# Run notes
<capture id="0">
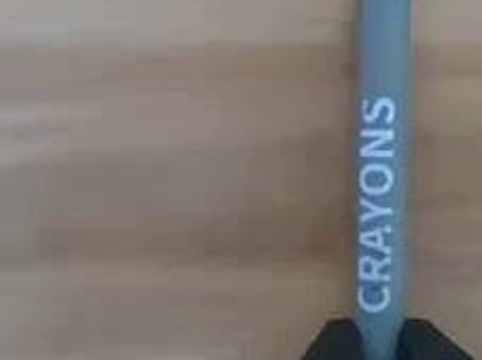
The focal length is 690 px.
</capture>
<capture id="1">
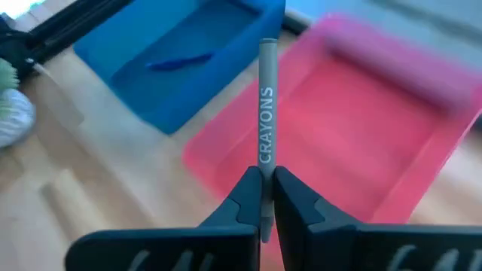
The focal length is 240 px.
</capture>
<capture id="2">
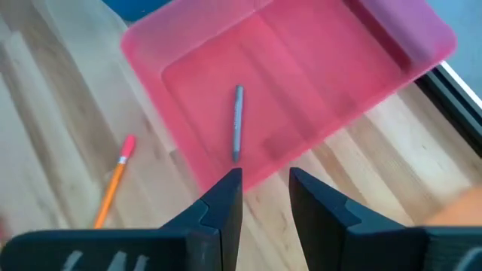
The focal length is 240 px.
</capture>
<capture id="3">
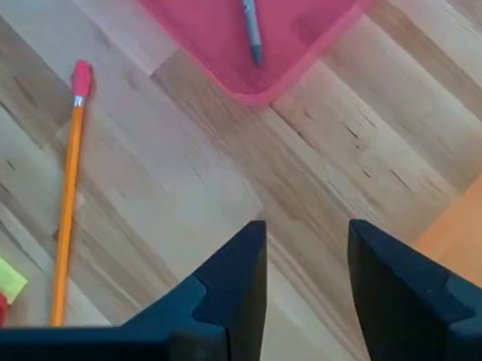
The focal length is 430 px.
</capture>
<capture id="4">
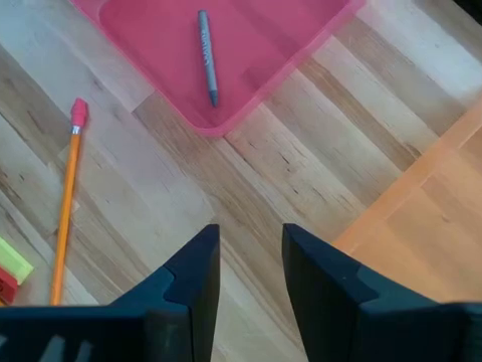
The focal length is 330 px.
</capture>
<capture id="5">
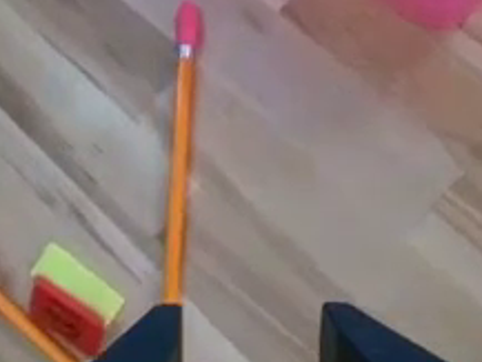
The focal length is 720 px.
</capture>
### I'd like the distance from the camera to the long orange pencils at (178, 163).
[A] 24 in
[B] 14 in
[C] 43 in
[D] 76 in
[B]

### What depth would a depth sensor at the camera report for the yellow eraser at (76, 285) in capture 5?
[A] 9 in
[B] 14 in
[B]

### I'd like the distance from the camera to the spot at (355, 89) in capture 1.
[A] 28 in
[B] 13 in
[B]

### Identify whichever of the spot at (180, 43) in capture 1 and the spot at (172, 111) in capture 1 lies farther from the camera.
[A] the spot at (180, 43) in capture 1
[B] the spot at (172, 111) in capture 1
[A]

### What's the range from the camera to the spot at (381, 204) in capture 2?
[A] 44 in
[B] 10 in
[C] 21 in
[B]

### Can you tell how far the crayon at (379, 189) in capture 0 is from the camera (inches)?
4 in

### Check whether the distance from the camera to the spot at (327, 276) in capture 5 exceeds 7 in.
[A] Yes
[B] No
[A]

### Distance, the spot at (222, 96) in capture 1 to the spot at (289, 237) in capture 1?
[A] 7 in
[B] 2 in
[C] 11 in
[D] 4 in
[C]

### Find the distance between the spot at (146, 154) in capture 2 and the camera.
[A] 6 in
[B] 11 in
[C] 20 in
[B]

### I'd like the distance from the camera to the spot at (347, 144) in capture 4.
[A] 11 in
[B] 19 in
[A]

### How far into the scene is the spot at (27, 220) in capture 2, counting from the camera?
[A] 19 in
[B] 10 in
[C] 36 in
[B]

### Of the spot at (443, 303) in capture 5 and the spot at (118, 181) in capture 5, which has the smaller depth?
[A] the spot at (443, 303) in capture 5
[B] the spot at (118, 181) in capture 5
[A]

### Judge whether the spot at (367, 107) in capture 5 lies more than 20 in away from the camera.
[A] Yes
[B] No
[B]

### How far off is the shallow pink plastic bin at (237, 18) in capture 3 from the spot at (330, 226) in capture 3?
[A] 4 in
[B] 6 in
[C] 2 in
[B]

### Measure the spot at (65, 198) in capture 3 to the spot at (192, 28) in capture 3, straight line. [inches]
6 in

